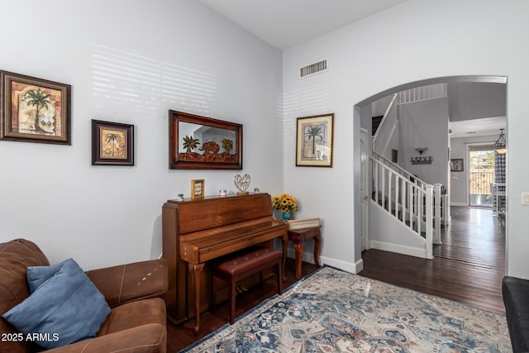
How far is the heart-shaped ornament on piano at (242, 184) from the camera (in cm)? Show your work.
Edges: (241, 174), (241, 195)
Real span ~ 26.9 cm
Span in pixels = 195 - 174 = 21 px
Focal length ~ 260 px
Depth = focal length * real span / span in pixels = 260 * 26.9 / 21 = 333.0 cm
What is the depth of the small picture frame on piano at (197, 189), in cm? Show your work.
Edges: (197, 179), (197, 199)
Real span ~ 21.2 cm
Span in pixels = 199 - 179 = 20 px
Depth = focal length * real span / span in pixels = 260 * 21.2 / 20 = 275.6 cm
